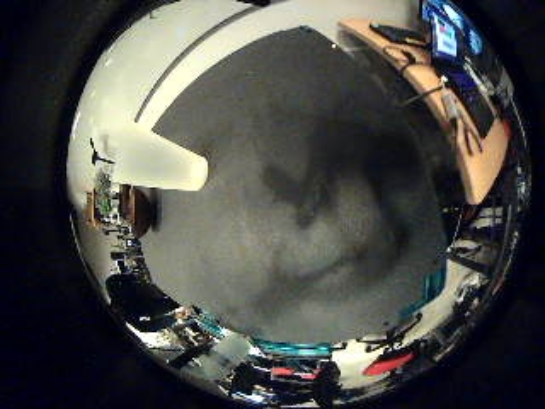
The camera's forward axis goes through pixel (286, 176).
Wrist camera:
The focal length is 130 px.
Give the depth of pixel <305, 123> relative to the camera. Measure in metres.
0.207 m
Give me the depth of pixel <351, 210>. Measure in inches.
6.3 in
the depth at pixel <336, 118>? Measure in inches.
7.7 in
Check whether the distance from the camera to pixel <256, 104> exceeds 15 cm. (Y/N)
Y
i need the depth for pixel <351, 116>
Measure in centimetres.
19.1 cm
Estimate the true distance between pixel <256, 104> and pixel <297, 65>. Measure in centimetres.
13.9 cm
